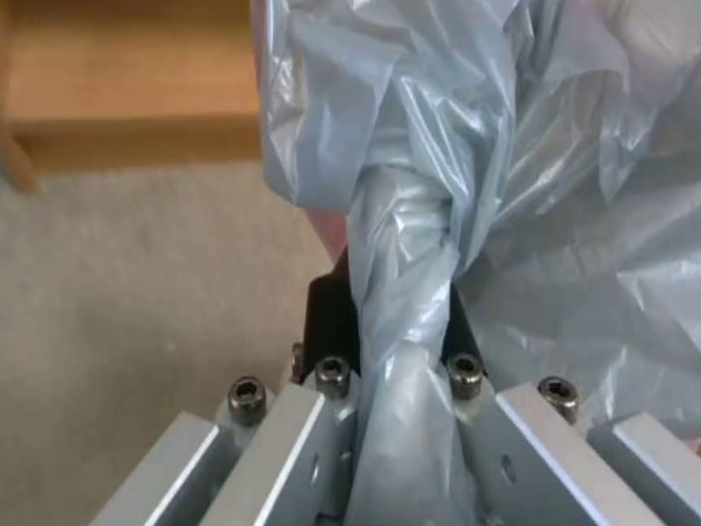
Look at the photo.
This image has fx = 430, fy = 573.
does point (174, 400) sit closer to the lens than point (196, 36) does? Yes
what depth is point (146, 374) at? 34.7 centimeters
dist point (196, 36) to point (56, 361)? 24.8 centimeters
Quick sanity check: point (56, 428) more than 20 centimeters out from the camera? Yes
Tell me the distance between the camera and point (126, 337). 35.3 centimeters
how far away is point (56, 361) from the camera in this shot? 33.2 centimeters
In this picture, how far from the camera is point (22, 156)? 34.5 centimeters
